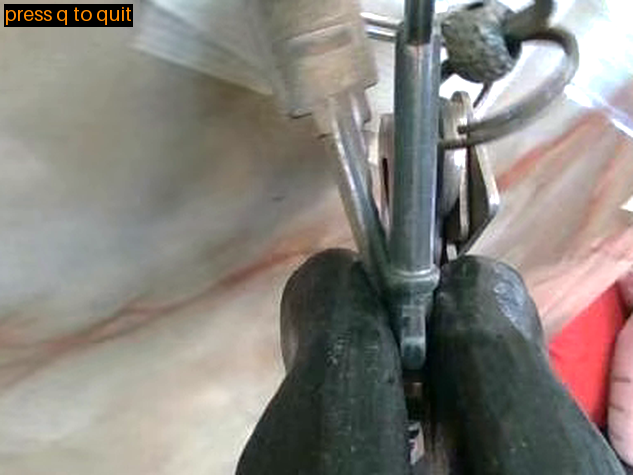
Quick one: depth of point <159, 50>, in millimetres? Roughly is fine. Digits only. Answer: 85
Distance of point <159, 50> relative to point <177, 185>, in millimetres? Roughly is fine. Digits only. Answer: 23
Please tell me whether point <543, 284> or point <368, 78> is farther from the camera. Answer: point <543, 284>
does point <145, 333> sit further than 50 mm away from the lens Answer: Yes.
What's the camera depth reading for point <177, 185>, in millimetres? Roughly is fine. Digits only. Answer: 102
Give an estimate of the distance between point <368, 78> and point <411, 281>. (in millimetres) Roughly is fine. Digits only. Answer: 26
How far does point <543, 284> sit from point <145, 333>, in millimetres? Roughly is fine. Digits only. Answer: 282
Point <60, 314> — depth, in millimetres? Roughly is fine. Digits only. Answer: 109
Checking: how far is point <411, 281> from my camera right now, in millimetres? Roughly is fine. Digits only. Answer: 83
